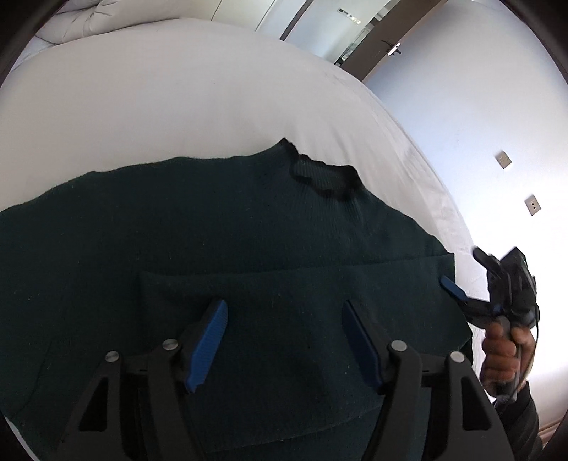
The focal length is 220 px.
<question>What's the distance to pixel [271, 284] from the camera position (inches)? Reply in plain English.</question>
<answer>From where the picture was taken, pixel [271, 284] is about 4.3 inches away.</answer>
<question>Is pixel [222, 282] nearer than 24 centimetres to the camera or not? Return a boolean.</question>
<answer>true</answer>
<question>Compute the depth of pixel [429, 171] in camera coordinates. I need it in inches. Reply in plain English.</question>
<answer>The camera is separated from pixel [429, 171] by 17.2 inches.</answer>
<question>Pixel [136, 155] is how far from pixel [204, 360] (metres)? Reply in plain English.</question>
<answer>Between pixel [204, 360] and pixel [136, 155], the distance is 0.131 metres.</answer>
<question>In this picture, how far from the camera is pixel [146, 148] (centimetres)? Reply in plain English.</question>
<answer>Relative to the camera, pixel [146, 148] sits at a depth of 11.8 centimetres.</answer>
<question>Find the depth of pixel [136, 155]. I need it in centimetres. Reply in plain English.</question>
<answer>The camera is separated from pixel [136, 155] by 11.3 centimetres.</answer>
